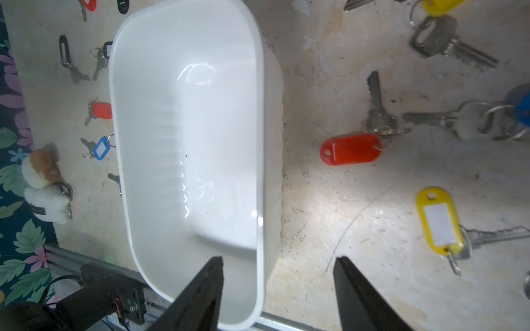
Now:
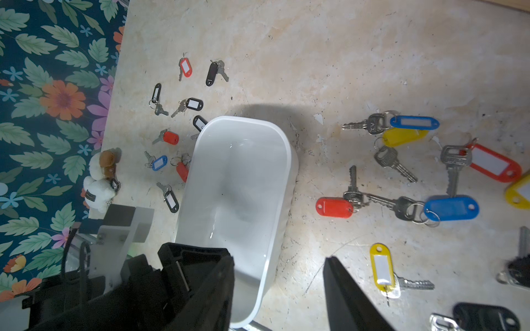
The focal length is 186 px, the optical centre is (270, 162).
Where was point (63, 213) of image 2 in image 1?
[26, 233]
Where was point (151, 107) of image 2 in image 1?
[64, 74]
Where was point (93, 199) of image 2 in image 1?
[43, 213]
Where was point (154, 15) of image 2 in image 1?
out of view
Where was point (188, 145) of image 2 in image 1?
hidden
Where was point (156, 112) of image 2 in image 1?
[75, 81]
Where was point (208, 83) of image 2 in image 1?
[122, 10]
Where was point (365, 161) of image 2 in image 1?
[393, 58]
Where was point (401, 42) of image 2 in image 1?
out of view
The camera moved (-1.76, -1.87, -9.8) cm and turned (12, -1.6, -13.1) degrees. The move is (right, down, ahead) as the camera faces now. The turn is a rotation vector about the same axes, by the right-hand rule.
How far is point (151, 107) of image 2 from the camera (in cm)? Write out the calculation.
Match in image 1: (64, 74)
Lens distortion: small
With the camera's turn undone = (64, 74) rotated by (-12, 1.6, 13.1) degrees = (111, 82)
Disparity in x = 111 - 151 = -40 px
Pixels from centre = 111 - 270 = -159 px
Depth = (focal length * move right - pixels from centre * move ahead) / disparity = (186 * (-1.76) - (-159) * (-9.8)) / (-40) = (-327.36 - 1558.2) / (-40) = -1885.56 / (-40) = 47.1 cm
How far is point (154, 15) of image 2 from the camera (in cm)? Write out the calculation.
Match in image 1: out of view, so can't triangulate
Depth ~ 51.3 cm
